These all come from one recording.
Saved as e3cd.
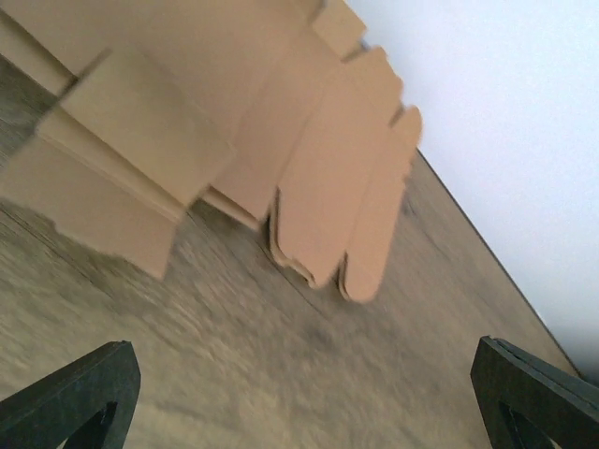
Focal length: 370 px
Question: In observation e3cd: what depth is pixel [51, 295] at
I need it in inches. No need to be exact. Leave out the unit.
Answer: 7

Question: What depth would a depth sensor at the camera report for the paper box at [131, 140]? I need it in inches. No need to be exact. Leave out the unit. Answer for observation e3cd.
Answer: 9

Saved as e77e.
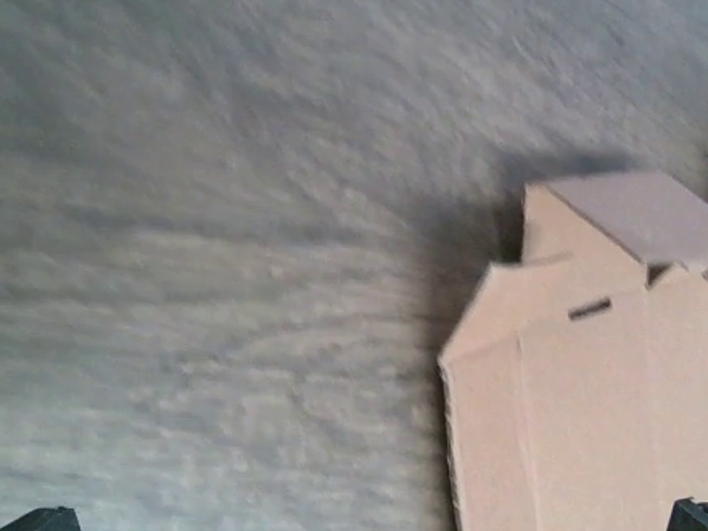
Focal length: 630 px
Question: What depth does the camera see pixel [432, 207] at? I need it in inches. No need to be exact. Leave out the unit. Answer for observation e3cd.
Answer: 18

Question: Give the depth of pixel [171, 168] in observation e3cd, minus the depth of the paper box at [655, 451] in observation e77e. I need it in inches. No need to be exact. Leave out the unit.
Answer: -2

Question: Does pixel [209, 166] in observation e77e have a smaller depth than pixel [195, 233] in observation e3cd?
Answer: yes

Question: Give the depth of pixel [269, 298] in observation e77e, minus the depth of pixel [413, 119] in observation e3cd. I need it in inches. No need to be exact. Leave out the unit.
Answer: -10

